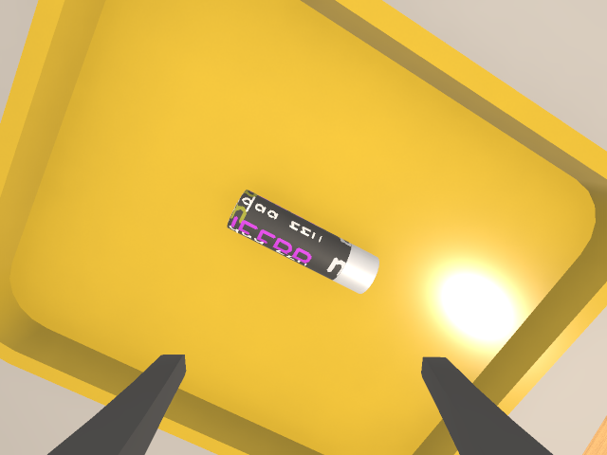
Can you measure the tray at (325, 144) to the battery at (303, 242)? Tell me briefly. About 4.3 cm apart.
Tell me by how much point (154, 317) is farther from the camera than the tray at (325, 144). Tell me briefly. Point (154, 317) is farther by 2.2 cm.
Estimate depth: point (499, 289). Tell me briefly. 15.5 cm from the camera.
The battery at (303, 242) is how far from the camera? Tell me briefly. It's about 13.1 cm away.
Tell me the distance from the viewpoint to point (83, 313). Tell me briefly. Close to 16.0 cm.
